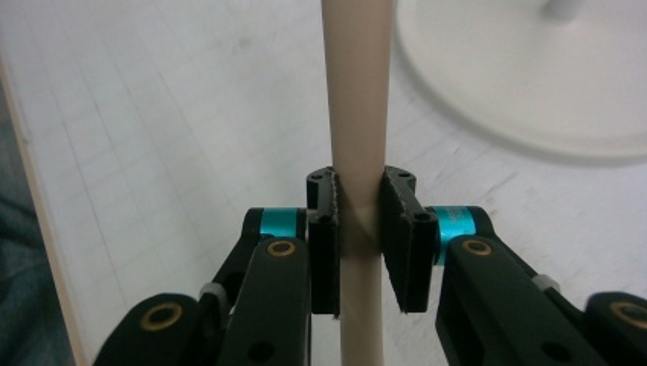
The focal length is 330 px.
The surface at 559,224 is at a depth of 16.3 centimeters.
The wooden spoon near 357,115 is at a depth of 8.5 centimeters.
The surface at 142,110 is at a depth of 22.0 centimeters.
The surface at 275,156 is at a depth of 19.5 centimeters.
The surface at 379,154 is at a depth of 9.3 centimeters.
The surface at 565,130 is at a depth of 17.6 centimeters.
